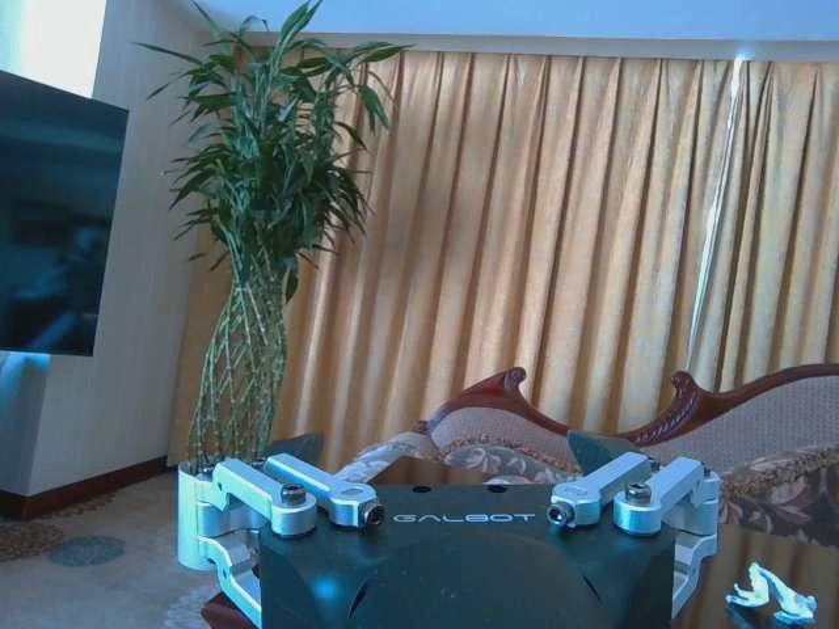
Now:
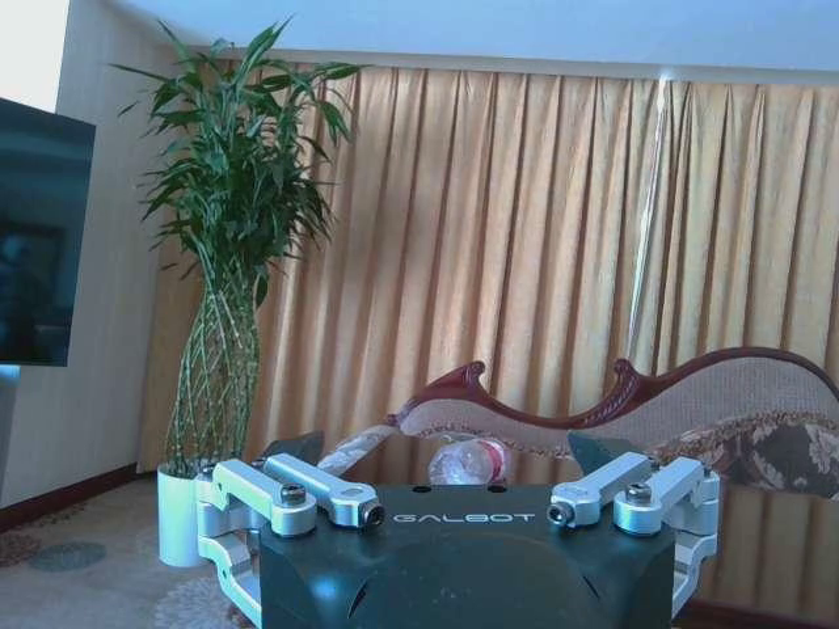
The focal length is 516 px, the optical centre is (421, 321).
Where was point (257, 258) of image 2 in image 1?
[287, 250]
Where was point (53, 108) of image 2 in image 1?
[90, 93]
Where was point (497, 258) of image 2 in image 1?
[544, 257]
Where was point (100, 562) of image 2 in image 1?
[117, 559]
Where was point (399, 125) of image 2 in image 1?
[442, 113]
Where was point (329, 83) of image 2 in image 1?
[370, 66]
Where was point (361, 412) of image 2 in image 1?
[392, 417]
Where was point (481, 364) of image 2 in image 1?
[522, 371]
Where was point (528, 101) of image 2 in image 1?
[584, 86]
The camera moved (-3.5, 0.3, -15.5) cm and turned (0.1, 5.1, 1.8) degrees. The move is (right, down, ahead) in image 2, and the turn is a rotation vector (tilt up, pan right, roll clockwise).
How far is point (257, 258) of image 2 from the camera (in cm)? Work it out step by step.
Same point in image 1: (287, 250)
Lens distortion: small
With the camera's turn undone = (287, 250) rotated by (-0.1, -5.1, -1.8) degrees = (234, 254)
Shift in x = 234 − 257 = -23 px
Pixels from centre = 234 − 421 = -187 px
Depth = (focal length × move right − pixels from centre × move ahead) ÷ shift = (516 × (-3.5) − (-187) × (-15.5)) ÷ (-23) = (-1806 − 2898.5) ÷ (-23) = -4704.5 ÷ (-23) = 204.5 cm
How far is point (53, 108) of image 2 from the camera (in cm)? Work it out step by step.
Same point in image 1: (90, 93)
Lens distortion: small
With the camera's turn undone = (90, 93) rotated by (-0.1, -5.1, -1.8) degrees = (14, 91)
Shift in x = 14 − 53 = -39 px
Pixels from centre = 14 − 421 = -407 px
Depth = (focal length × move right − pixels from centre × move ahead) ÷ shift = (516 × (-3.5) − (-407) × (-15.5)) ÷ (-39) = (-1806 − 6308.5) ÷ (-39) = -8114.5 ÷ (-39) = 208.1 cm
